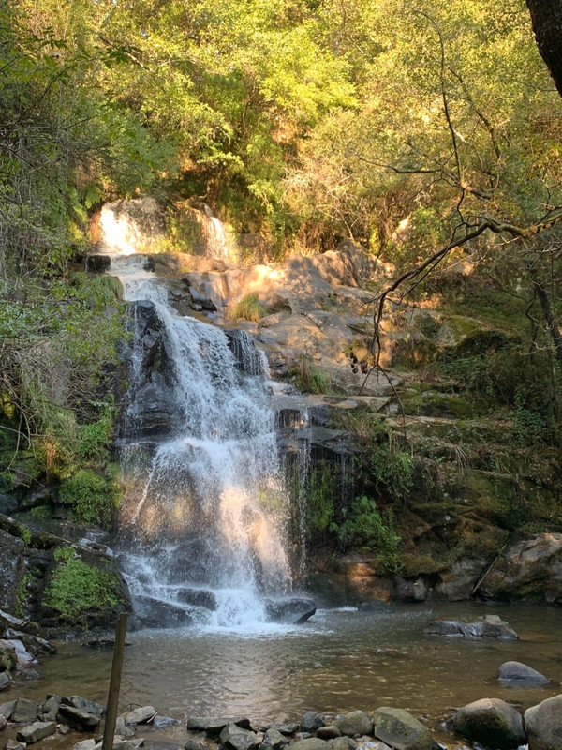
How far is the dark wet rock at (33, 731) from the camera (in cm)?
507.0
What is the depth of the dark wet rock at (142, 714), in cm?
563.7
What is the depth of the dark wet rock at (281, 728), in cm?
539.8
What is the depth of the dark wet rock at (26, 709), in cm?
547.7
